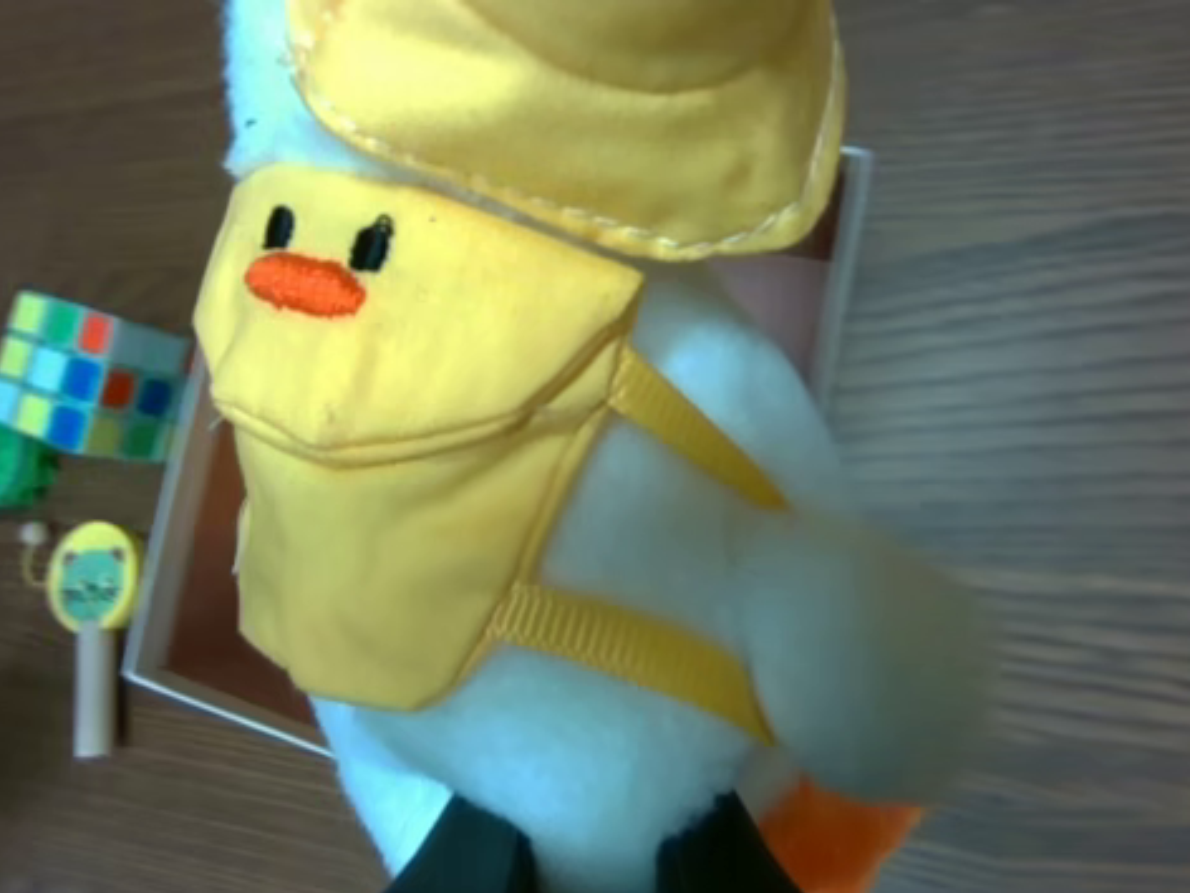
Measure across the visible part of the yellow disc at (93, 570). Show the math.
Actual size ~ 4.3 cm
Opposite edges: (93, 523), (93, 619)
Size in pixels = 619 - 523 = 96 px
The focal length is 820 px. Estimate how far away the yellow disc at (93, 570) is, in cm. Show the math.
Depth = focal length * actual size / size in pixels = 820 * 4.3 / 96 = 36.7 cm
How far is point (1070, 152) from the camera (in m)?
0.278
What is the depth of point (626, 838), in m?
0.069
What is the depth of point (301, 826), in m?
0.334
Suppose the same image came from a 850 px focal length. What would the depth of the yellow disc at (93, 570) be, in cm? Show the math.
Depth = focal length * actual size / size in pixels = 850 * 4.3 / 96 = 38.1 cm
